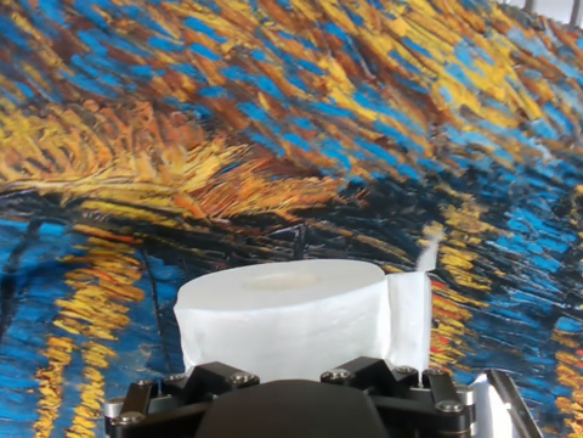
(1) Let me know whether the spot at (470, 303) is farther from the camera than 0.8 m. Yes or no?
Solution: No.
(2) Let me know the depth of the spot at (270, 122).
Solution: About 0.412 m.
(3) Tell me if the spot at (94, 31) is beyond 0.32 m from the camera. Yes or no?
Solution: Yes.
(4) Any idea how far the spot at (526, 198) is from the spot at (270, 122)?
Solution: About 0.211 m.
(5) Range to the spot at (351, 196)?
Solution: About 0.421 m.
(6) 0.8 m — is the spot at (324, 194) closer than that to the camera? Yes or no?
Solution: Yes.
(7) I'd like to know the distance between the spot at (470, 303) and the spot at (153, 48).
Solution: About 0.309 m.
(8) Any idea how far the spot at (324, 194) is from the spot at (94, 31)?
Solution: About 0.205 m.
